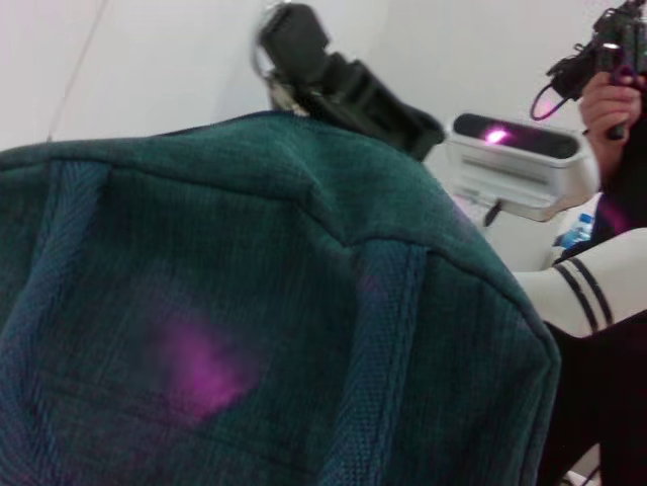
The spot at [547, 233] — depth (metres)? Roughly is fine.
1.48 metres

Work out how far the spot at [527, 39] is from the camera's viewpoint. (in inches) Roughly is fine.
56 inches

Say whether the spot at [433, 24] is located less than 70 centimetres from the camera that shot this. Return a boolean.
false

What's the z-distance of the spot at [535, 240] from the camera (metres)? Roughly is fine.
1.48 metres

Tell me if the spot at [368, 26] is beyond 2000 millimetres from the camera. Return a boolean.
false

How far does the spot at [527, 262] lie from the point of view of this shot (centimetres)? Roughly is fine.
148 centimetres

